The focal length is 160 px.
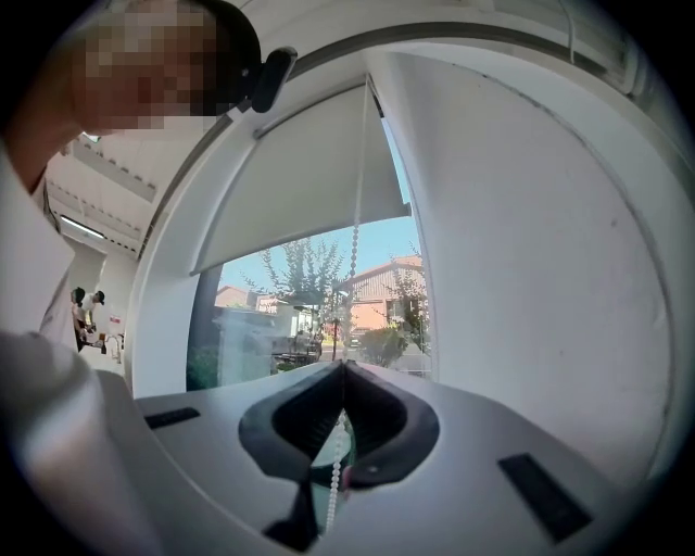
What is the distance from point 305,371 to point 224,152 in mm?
1064

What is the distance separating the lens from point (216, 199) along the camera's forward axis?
1.920 ft

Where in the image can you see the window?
[293,315]

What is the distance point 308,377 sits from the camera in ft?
0.26

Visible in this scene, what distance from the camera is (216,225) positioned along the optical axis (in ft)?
1.69

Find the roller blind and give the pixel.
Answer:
[304, 174]

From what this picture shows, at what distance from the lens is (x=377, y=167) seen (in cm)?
30.0

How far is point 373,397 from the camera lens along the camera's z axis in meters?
0.07

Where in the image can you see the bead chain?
[357, 196]

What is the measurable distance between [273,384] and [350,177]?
1.212ft

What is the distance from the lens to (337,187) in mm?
318

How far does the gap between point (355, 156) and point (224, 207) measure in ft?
1.84

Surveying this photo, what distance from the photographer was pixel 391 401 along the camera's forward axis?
66 mm

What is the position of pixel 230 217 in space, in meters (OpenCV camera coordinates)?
(-0.408, -0.219, 0.479)

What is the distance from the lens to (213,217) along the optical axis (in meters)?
0.56

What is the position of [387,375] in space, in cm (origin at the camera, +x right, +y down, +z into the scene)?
(2.2, 5.2, 8.2)

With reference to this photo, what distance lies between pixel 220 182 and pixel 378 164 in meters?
0.77
